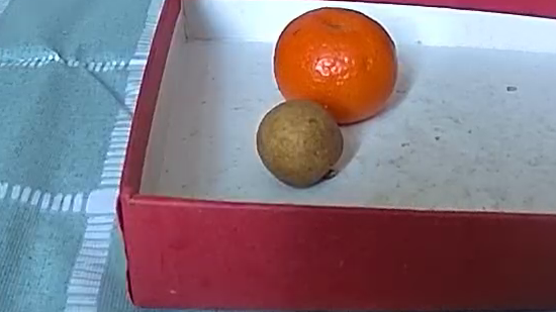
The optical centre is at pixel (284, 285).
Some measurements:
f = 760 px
Q1. How is the small brown kiwi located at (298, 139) positioned relative to the camera? Give its x, y, z in centimeters, where the axes are x right, y up, z backward.
A1. (1.1, 2.8, -22.1)

